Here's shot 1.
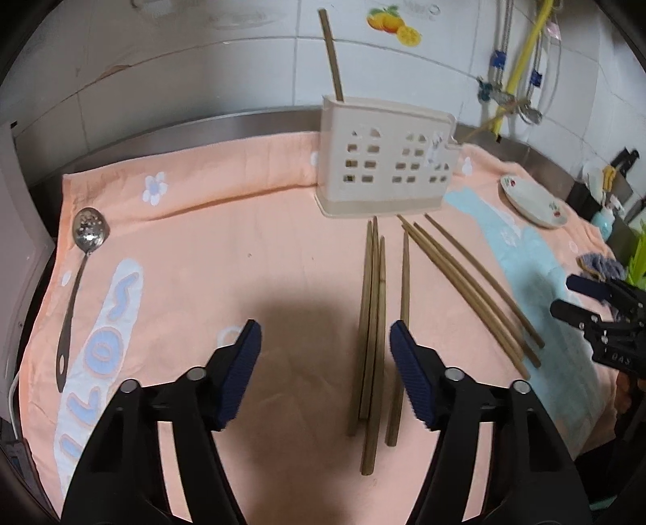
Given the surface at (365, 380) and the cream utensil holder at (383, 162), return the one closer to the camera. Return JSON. {"answer": "surface at (365, 380)"}
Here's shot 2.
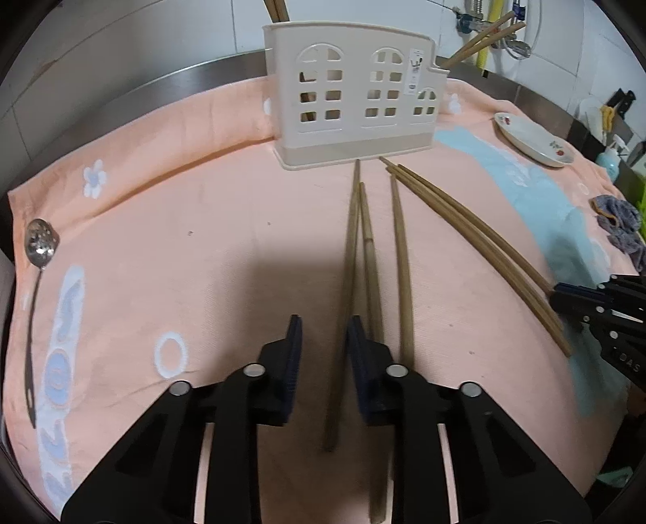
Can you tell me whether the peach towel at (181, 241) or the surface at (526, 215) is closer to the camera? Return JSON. {"answer": "peach towel at (181, 241)"}
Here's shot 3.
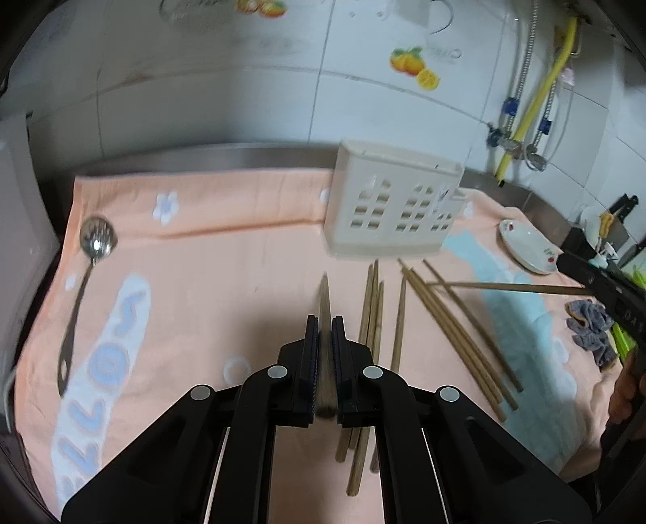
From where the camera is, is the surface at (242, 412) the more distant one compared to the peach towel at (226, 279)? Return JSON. {"answer": false}
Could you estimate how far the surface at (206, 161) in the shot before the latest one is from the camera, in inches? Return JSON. {"answer_in": 9.5}
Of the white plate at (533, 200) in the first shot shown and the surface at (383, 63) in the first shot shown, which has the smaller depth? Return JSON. {"answer": "surface at (383, 63) in the first shot shown"}
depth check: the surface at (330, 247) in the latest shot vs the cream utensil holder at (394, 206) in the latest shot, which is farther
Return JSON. {"answer": "surface at (330, 247) in the latest shot"}
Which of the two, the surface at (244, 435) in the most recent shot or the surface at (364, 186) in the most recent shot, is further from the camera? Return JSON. {"answer": "surface at (364, 186) in the most recent shot"}
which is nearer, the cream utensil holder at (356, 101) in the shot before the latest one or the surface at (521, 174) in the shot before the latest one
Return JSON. {"answer": "cream utensil holder at (356, 101) in the shot before the latest one"}
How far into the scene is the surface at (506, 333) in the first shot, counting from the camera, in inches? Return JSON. {"answer_in": 7.9}
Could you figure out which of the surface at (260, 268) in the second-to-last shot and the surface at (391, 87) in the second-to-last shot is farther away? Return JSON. {"answer": "surface at (391, 87) in the second-to-last shot"}
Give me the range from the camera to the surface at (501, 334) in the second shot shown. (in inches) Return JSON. {"answer_in": 4.9}
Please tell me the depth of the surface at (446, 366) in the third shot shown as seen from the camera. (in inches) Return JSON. {"answer_in": 8.8}
